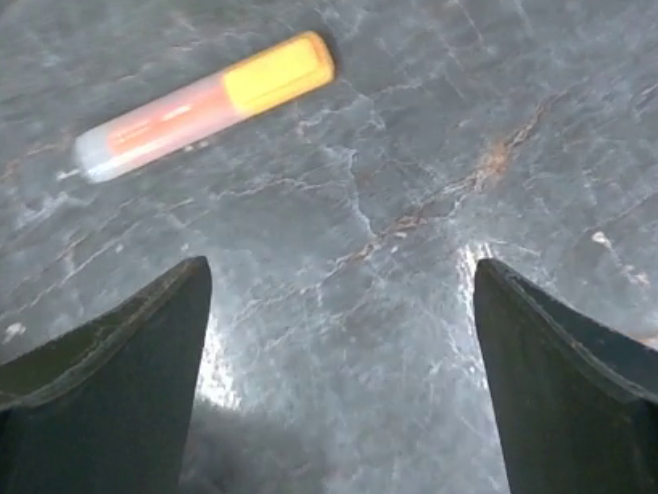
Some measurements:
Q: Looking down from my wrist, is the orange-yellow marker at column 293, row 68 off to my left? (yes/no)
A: yes
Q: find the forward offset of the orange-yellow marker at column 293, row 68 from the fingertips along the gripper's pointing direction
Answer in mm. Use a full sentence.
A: The fingertips would come level with the orange-yellow marker at column 293, row 68 after a forward move of 125 millimeters.
